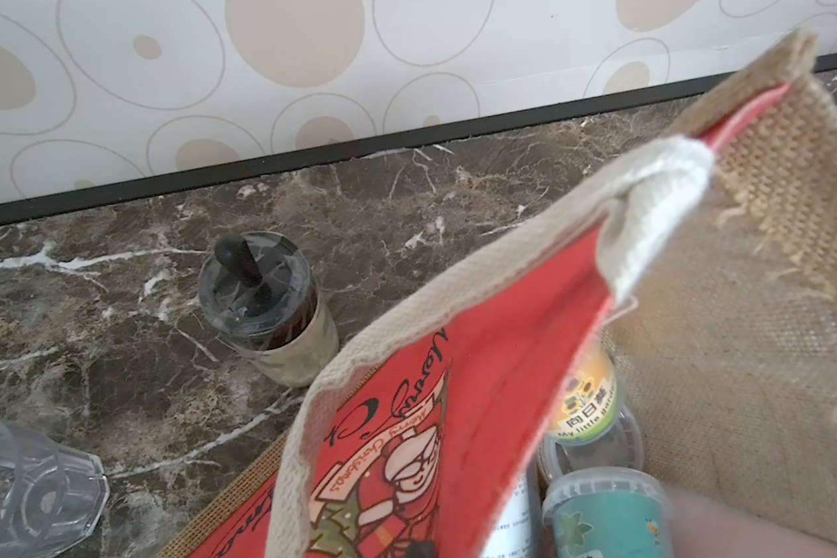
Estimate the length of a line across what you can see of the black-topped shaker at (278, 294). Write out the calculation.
Actual size ~ 6.1 cm
Edges: (232, 347), (307, 262)
Apparent size = sqrt((307 - 232)**2 + (347 - 262)**2) = 113 px
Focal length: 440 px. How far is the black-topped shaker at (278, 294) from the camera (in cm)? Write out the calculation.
Distance from the camera = focal length * actual size / apparent size = 440 * 6.1 / 113 = 23.8 cm
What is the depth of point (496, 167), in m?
0.426
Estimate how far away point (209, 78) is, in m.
0.361
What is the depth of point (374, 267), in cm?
38.1
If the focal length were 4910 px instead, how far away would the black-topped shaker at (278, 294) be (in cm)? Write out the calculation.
Distance from the camera = focal length * actual size / apparent size = 4910 * 6.1 / 113 = 265.1 cm
